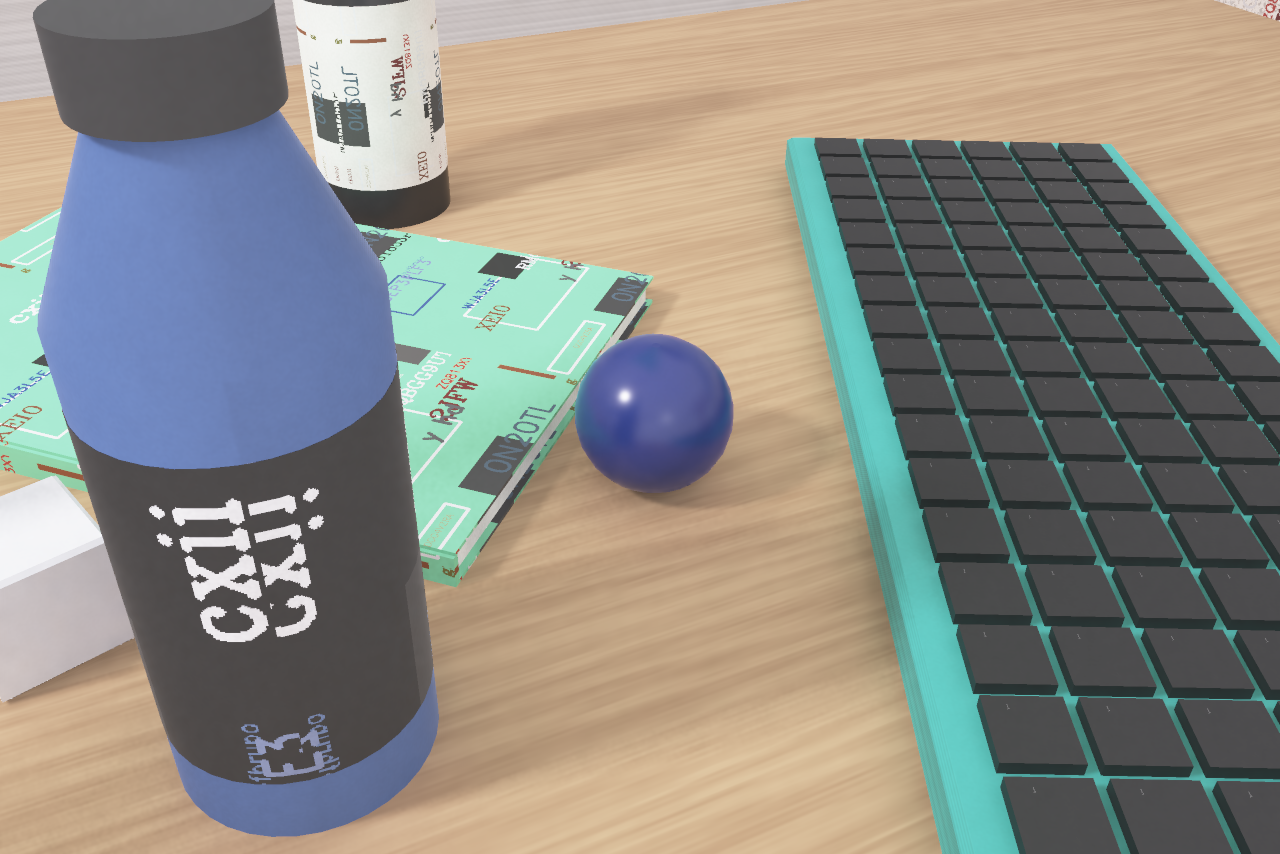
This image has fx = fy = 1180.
the ball at (654, 413) z distance from camera (metres) = 0.275
the keyboard at (1057, 490) camera distance (metres) = 0.277
dist the point at (314, 76) to the bottle at (236, 415) (metres) = 0.267
far object the point at (907, 569) vs the bottle at (236, 415) = point at (907, 569)
the point at (978, 646) depth (from camera) (metres) = 0.235
closer to camera (the point at (1031, 666) vs the point at (704, 517)) = point at (1031, 666)
